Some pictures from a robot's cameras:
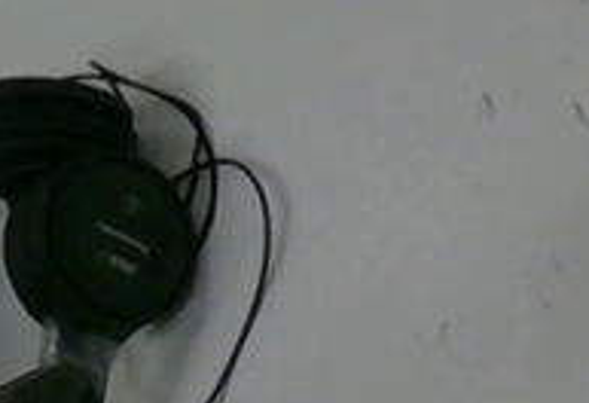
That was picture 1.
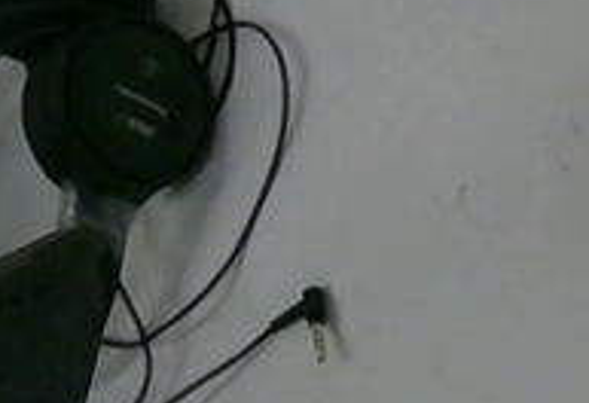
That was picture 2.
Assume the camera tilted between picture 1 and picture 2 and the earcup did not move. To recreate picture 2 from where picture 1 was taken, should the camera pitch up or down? Down.
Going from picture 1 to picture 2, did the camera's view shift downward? Yes.
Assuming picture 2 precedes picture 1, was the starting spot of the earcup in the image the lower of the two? No.
